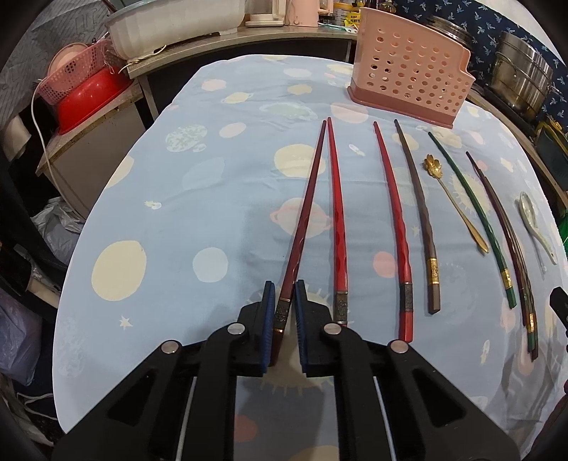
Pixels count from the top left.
range to the dark red chopstick seen at <302, 227>: 15.3 centimeters
range to the point at <401, 69>: 19.6 centimeters
range to the point at <420, 301>: 12.2 centimeters
